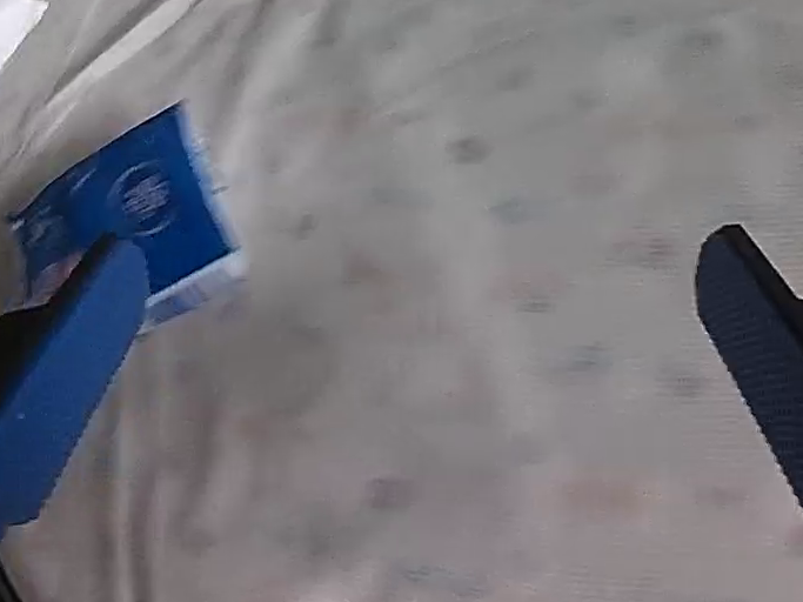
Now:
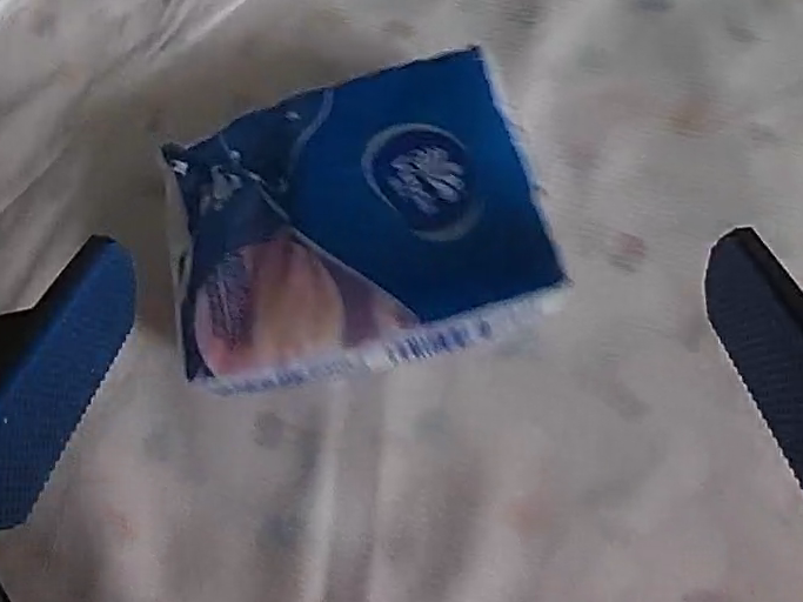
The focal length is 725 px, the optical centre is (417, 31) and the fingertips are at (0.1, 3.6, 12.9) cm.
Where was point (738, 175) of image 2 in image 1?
[385, 153]
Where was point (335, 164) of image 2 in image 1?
[94, 200]
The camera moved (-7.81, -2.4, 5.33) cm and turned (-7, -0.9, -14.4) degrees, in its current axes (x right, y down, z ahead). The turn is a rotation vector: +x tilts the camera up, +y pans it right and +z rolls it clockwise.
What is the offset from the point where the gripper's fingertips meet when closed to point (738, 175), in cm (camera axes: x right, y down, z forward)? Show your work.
In image 1: (385, 153)
Lens distortion: too large to triangulate
Depth ≈ 13.9 cm
Right of the camera ≈ 6.7 cm
Down from the camera ≈ 3.0 cm
Offset = (right, down, depth) - fingertips = (6.7, 3.0, 13.9) - (0.1, 3.6, 12.9) = (6.6, -0.6, 1.0) cm
Between the fingers? no
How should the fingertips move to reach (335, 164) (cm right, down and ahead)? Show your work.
In image 1: (94, 200)
Lens distortion: too large to triangulate
Depth ≈ 13.6 cm
Right of the camera = (x - centre x) × depth / focal length = (335 - 417) × 13.6 / 725 = -1.5 cm
Down from the camera = (y - centre y) × depth / focal length = (164 - 31) × 13.6 / 725 = 2.5 cm
Offset = (right, down, depth) - fingertips = (-1.5, 2.5, 13.6) - (0.1, 3.6, 12.9) = (-1.6, -1.1, 0.7) cm
Between the fingers? maybe
